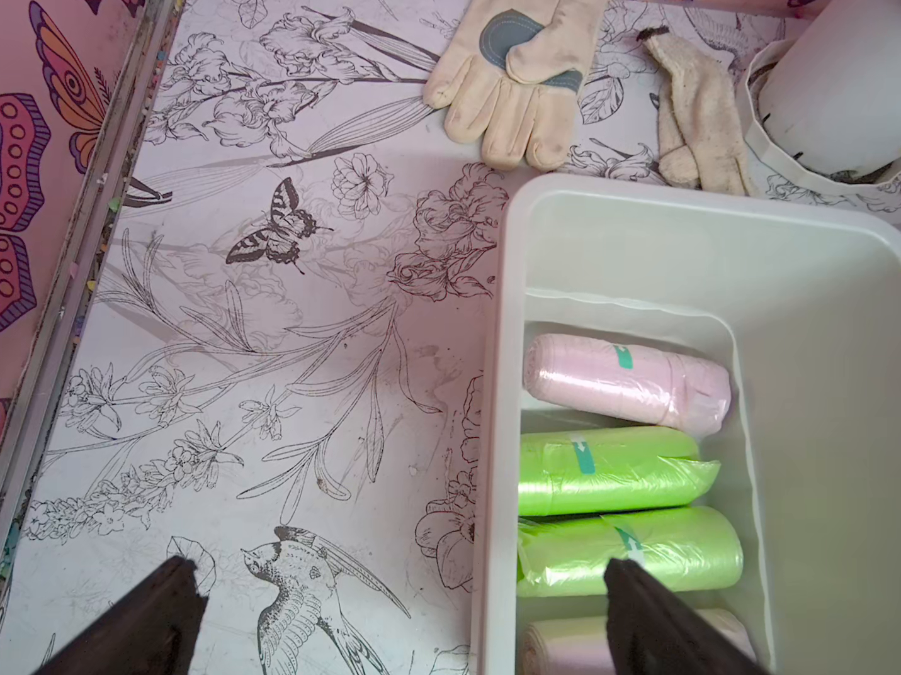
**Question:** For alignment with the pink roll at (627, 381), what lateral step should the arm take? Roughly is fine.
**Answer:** 6 in right.

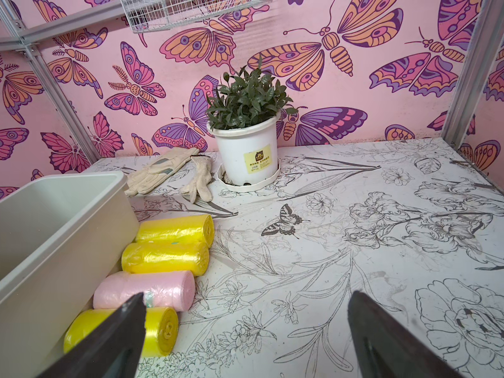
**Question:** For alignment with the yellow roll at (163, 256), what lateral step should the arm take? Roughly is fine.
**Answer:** 5 in left.

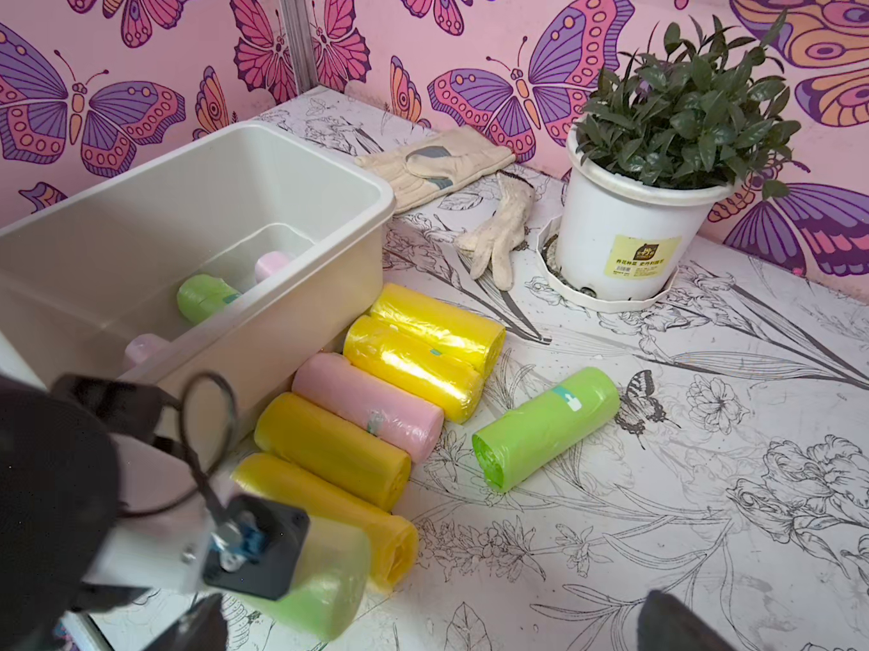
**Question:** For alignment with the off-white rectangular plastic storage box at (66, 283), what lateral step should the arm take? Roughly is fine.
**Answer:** 13 in left.

